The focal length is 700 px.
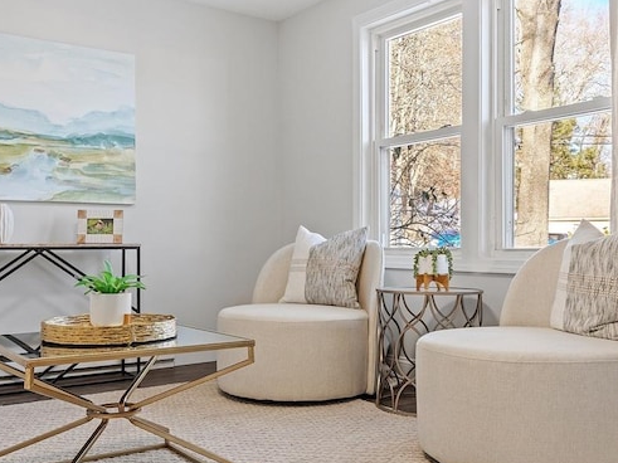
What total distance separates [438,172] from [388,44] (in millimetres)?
933

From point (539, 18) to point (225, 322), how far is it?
217cm

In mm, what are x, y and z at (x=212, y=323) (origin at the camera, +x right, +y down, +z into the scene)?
(-660, 630, 4798)

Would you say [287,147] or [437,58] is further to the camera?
[287,147]

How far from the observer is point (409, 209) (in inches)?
165

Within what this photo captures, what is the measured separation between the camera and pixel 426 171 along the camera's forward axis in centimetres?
409

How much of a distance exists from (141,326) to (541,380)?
4.13 feet

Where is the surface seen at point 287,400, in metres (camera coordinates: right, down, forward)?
(-0.10, 0.81, 3.35)

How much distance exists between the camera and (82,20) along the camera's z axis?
4.33 m

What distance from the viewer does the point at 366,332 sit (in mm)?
3508

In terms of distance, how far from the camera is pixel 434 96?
404 centimetres

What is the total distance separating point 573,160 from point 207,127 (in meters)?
2.51

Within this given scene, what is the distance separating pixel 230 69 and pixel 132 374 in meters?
2.17

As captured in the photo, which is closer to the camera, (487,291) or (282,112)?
(487,291)

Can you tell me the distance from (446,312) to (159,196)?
79.8 inches

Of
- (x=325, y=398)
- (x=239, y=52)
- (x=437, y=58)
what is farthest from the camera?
(x=239, y=52)

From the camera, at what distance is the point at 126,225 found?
4.44 meters

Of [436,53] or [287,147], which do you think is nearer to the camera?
[436,53]

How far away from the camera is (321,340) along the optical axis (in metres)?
3.35

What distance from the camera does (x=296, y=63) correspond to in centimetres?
494

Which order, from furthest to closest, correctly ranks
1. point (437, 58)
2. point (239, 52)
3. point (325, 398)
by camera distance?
point (239, 52) → point (437, 58) → point (325, 398)

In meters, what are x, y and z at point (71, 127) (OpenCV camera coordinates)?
(-1.42, -0.62, 4.23)

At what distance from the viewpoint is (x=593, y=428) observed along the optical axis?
7.05 ft
